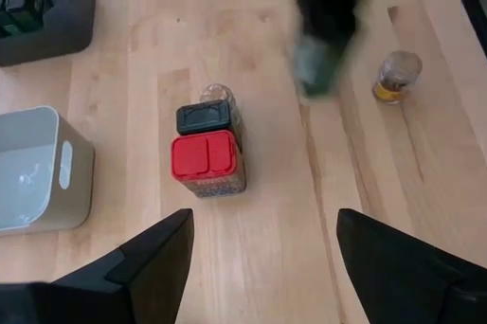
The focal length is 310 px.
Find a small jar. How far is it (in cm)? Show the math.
Pixel: (402, 65)
Edges: (381, 68), (412, 85)
Size in pixels = sqrt((412 - 381)^2 + (85 - 68)^2) = 35 px
True size ≈ 3.7 cm
Depth = focal length * true size / size in pixels = 310 * 3.7 / 35 = 32.8 cm
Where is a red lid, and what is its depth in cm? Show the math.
Pixel: (205, 155)
Edges: (172, 159), (235, 151)
Size in pixels = sqrt((235 - 172)^2 + (159 - 151)^2) = 64 px
True size ≈ 6.4 cm
Depth = focal length * true size / size in pixels = 310 * 6.4 / 64 = 31.0 cm
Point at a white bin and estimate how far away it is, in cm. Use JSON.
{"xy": [2, 192], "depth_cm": 42.1}
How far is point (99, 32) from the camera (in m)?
0.488
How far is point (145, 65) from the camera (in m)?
0.452
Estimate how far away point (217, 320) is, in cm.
32.7
